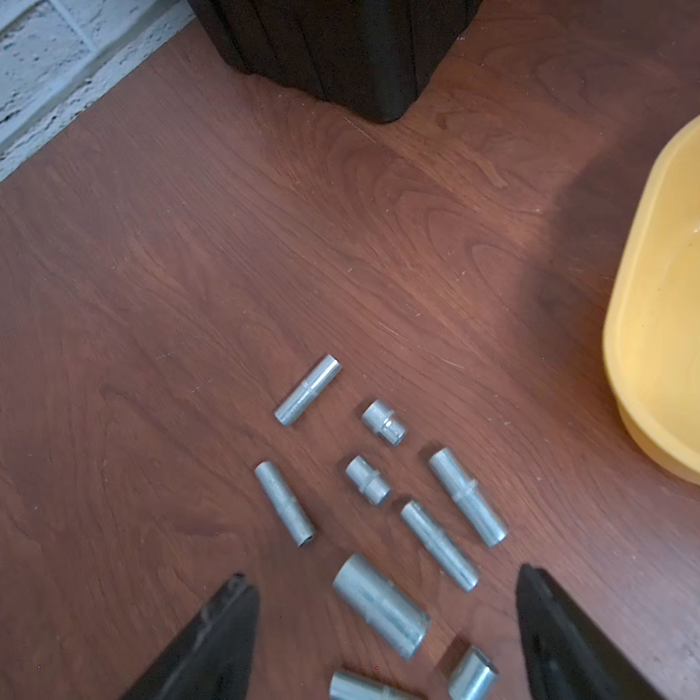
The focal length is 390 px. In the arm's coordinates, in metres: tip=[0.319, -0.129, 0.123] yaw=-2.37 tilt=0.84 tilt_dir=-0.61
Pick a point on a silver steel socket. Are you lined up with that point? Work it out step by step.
Silver steel socket: pixel (424, 526)
Going straight down, the gripper lands at: (436, 544)
Offset right in the picture ≈ -0.006 m
Offset up in the picture ≈ 0.008 m
Picture right, in the arm's axes = (cos(yaw), sin(yaw)) = (cos(-2.37), sin(-2.37)) = (-0.717, -0.697)
Picture up, in the arm's axes = (-sin(yaw), cos(yaw)) = (0.697, -0.717)
Move = offset right × picture right + offset up × picture up = -0.006 × (-0.717, -0.697) + 0.008 × (0.697, -0.717) = (0.010, -0.002) m
Goal = tip + move = (0.319, -0.129) + (0.010, -0.002) = (0.329, -0.131) m
Distance to move = √(0.010² + (-0.002)²) = 0.010 m
Lined up (within 0.02 m)? 0.010 < 0.02, so yes
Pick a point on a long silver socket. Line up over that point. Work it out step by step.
Long silver socket: pixel (396, 618)
Going straight down, the gripper lands at: (436, 544)
Offset right in the picture ≈ -0.019 m
Offset up in the picture ≈ -0.029 m
Picture right, in the arm's axes = (cos(yaw), sin(yaw)) = (cos(-2.37), sin(-2.37)) = (-0.717, -0.697)
Picture up, in the arm's axes = (-sin(yaw), cos(yaw)) = (0.697, -0.717)
Move = offset right × picture right + offset up × picture up = -0.019 × (-0.717, -0.697) + (-0.029) × (0.697, -0.717) = (-0.007, 0.034) m
Goal = tip + move = (0.319, -0.129) + (-0.007, 0.034) = (0.312, -0.095) m
Distance to move = √((-0.007)² + 0.034²) = 0.035 m
Lined up already (within 0.02 m)? 0.035 ≥ 0.02, so no
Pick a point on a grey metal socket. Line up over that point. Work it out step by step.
Grey metal socket: pixel (323, 373)
Going straight down, the gripper lands at: (436, 544)
Offset right in the picture ≈ -0.063 m
Offset up in the picture ≈ 0.086 m
Picture right, in the arm's axes = (cos(yaw), sin(yaw)) = (cos(-2.37), sin(-2.37)) = (-0.717, -0.697)
Picture up, in the arm's axes = (-sin(yaw), cos(yaw)) = (0.697, -0.717)
Move = offset right × picture right + offset up × picture up = -0.063 × (-0.717, -0.697) + 0.086 × (0.697, -0.717) = (0.105, -0.018) m
Goal = tip + move = (0.319, -0.129) + (0.105, -0.018) = (0.424, -0.147) m
Distance to move = √(0.105² + (-0.018)²) = 0.107 m
Lined up already (within 0.02 m)? 0.107 ≥ 0.02, so no
